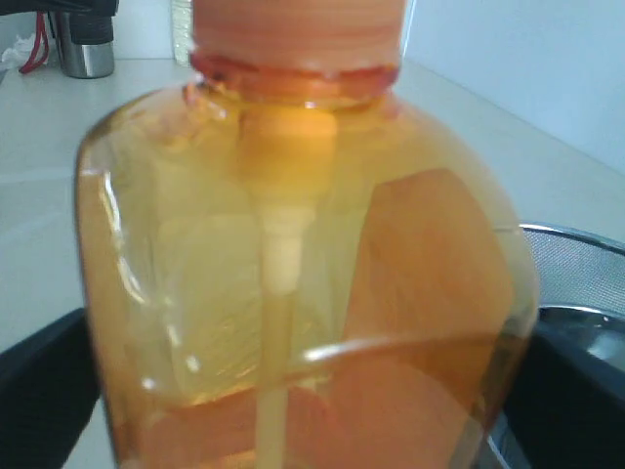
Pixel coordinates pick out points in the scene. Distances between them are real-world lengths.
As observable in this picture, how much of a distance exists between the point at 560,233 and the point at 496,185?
0.192 metres

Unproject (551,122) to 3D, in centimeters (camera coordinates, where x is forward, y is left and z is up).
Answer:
(68.7, -34.0, 13.0)

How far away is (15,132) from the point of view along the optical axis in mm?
522

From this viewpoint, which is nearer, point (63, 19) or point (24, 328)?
point (24, 328)

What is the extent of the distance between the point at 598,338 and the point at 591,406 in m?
0.237

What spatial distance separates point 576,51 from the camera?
2.084 ft

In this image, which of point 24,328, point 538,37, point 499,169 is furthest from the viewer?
point 538,37

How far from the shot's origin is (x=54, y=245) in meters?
0.369

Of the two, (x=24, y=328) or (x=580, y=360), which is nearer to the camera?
(x=580, y=360)

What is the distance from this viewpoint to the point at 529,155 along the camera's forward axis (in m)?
0.622

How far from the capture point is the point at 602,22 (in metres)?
0.597

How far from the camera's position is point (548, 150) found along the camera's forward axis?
64.2cm

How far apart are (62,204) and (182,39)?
1.465 ft

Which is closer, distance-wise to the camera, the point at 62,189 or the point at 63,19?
the point at 62,189

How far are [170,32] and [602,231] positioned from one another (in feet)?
2.227

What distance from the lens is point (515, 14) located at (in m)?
0.723

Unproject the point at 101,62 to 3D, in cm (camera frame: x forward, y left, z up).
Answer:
(66.4, 28.7, 20.8)

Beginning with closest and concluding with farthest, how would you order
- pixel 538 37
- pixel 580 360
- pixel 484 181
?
1. pixel 580 360
2. pixel 484 181
3. pixel 538 37

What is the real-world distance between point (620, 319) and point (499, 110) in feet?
1.806

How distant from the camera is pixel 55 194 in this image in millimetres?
429

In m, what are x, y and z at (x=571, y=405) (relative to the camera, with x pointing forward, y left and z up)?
(0.084, -0.045, -0.033)

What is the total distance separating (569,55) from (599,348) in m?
0.498

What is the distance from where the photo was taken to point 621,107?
1.928 feet
